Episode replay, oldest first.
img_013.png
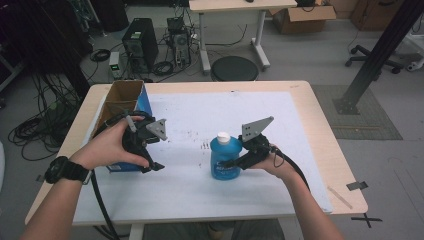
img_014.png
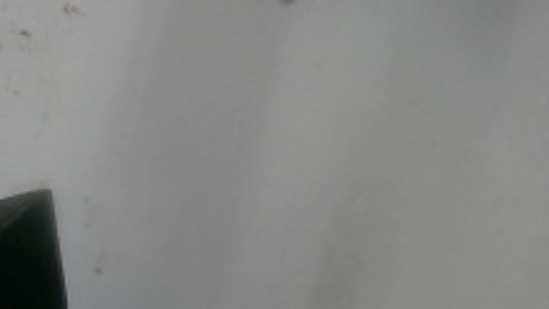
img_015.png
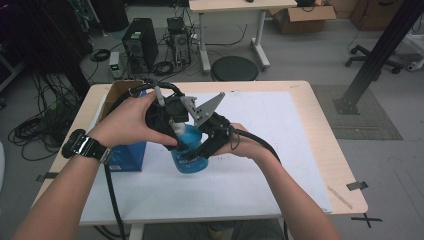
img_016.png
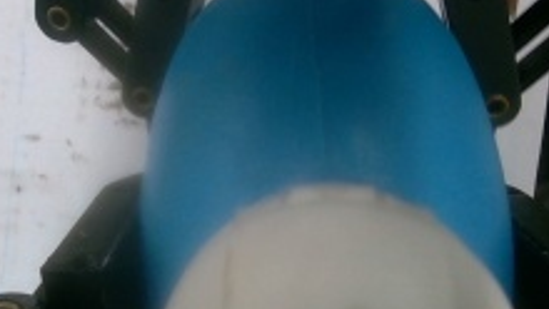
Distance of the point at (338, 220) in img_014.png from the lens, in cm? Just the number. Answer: 22.7
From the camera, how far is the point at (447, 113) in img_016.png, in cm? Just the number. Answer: 7.7
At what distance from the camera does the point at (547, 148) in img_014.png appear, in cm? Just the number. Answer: 22.5
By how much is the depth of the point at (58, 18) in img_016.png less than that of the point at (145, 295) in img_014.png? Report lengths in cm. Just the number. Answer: 14.3
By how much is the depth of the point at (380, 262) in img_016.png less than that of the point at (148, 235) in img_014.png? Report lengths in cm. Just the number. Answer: 17.5
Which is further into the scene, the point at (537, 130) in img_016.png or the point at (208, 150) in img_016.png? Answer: point at (537, 130) in img_016.png
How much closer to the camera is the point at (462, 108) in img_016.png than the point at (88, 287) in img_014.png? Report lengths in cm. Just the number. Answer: 15.3
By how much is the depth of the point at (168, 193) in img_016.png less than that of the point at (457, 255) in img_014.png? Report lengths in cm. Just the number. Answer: 14.4
